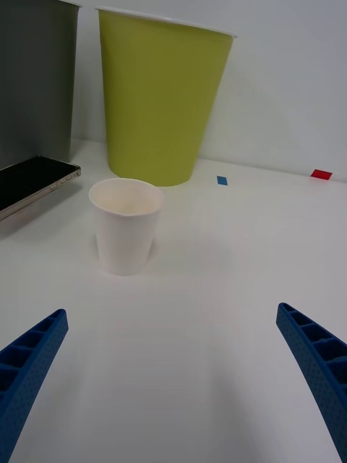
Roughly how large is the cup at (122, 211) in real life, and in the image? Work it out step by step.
Physical size ≈ 10.0 cm
Endpoints: (111, 272), (129, 178)
Size in the image = √((129 − 111)² + (272 − 178)²) = 96 px
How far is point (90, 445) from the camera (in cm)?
17.5
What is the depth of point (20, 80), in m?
0.35
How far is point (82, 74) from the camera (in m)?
0.54
